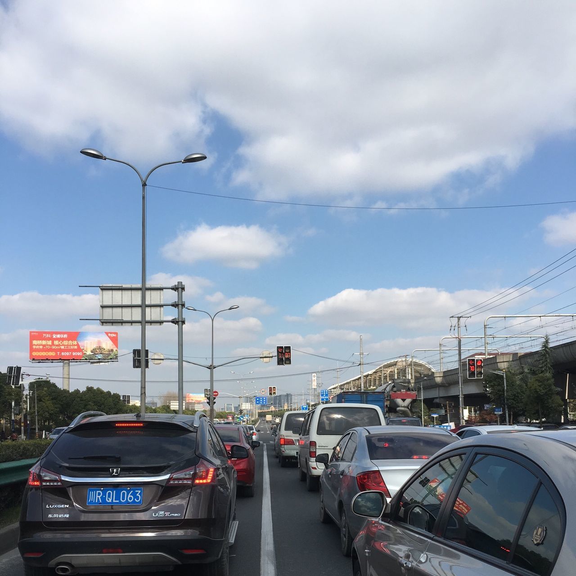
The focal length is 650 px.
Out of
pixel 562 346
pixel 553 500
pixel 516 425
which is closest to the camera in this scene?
pixel 553 500

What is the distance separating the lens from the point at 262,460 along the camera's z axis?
26578 mm

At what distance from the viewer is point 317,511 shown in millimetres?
11414

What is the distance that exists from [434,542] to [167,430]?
11.3 feet

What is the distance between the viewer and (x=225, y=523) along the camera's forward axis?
6.02 m

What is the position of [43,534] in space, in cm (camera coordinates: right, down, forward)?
(-197, 198, 525)

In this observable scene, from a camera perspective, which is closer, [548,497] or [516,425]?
[548,497]

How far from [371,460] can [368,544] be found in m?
3.52

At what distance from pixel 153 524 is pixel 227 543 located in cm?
111

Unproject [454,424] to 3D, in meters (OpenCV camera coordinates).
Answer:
(16.57, 13.61, 65.00)

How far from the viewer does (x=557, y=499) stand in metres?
2.18

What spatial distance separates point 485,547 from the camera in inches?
101

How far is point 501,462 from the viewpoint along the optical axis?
105 inches

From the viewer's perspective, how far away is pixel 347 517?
24.0ft

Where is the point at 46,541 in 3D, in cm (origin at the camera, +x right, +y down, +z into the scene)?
(-193, 202, 521)

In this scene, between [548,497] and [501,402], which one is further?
[501,402]

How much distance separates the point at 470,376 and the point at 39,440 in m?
38.7

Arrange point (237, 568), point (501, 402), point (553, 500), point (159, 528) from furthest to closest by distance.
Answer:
point (501, 402) → point (237, 568) → point (159, 528) → point (553, 500)

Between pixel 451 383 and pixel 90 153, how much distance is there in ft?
212

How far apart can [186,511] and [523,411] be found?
60.2 m

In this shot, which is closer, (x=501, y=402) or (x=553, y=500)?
(x=553, y=500)

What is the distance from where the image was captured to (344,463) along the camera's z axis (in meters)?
8.42

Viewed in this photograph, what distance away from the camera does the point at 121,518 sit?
5.25 meters
